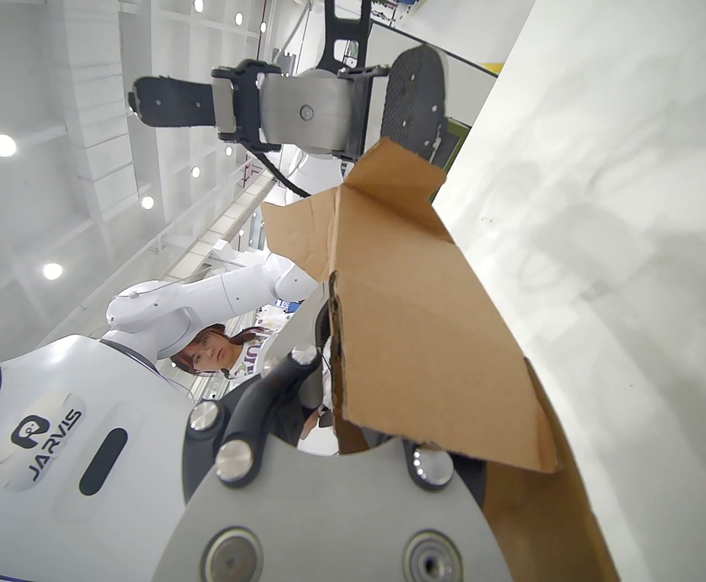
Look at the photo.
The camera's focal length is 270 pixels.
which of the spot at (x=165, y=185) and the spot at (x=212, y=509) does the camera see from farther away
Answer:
spot at (x=165, y=185)
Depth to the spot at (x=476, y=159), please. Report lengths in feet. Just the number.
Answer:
1.4
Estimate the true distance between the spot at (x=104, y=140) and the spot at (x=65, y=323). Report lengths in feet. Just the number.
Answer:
9.3
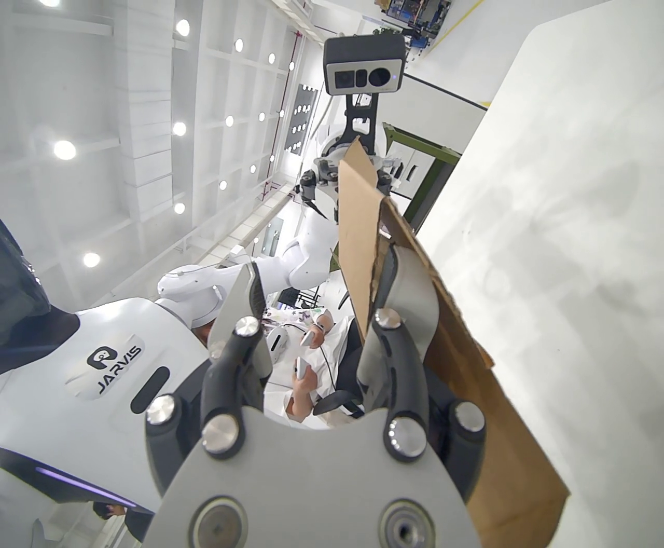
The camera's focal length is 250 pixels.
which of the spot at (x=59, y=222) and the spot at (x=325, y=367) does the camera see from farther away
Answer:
spot at (x=59, y=222)
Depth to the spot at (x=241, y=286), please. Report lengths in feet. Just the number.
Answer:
0.3
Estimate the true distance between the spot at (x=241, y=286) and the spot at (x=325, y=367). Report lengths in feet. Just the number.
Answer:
3.1
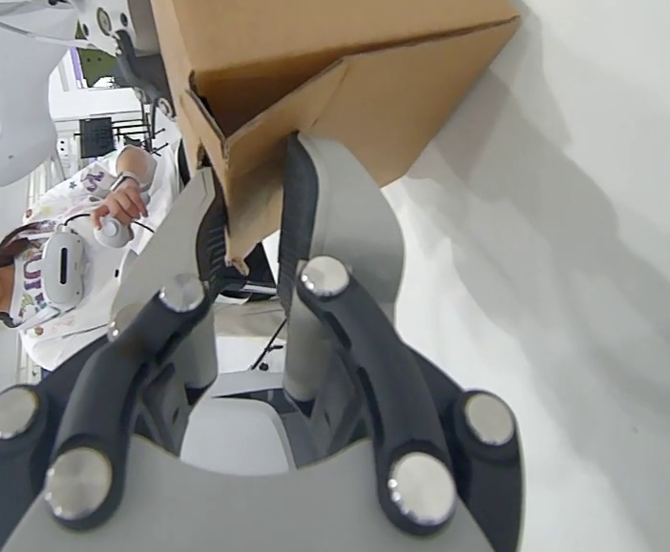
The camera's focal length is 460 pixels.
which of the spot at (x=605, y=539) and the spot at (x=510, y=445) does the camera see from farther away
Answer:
spot at (x=605, y=539)
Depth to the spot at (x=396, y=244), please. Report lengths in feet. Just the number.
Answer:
0.3
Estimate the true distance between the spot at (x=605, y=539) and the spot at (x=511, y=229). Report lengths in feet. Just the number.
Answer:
0.3
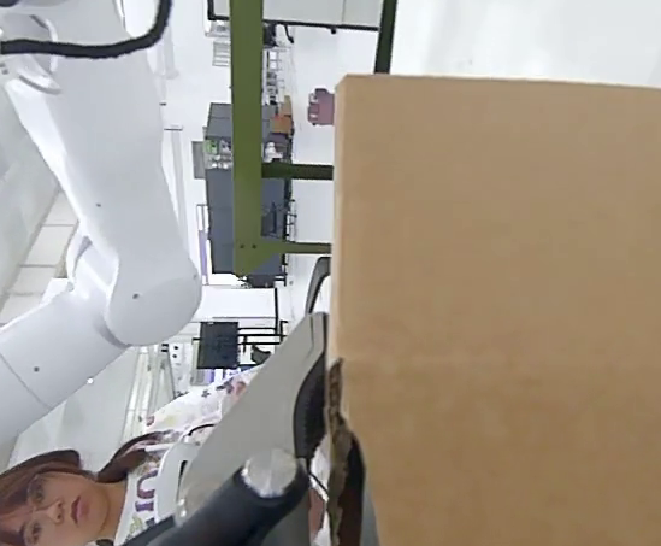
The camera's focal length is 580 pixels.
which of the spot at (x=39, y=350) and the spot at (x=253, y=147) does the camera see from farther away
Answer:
spot at (x=253, y=147)
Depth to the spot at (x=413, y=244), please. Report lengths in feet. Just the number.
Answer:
0.3
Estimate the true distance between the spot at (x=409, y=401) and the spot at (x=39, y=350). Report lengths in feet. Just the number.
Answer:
1.7
